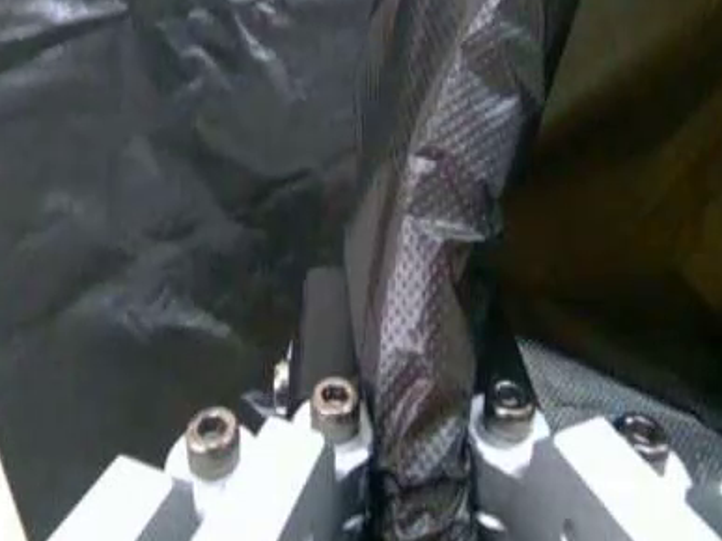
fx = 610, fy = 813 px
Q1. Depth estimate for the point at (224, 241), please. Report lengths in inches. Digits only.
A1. 14.2

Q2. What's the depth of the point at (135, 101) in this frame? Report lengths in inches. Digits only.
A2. 12.5

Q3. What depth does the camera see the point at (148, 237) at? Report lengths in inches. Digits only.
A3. 12.8

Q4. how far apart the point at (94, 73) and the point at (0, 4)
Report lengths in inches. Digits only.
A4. 2.0

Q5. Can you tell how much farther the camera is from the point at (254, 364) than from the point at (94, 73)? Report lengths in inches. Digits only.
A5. 3.4

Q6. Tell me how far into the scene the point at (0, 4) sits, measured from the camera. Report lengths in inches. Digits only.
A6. 9.8

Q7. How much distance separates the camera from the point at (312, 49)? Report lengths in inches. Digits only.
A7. 14.8

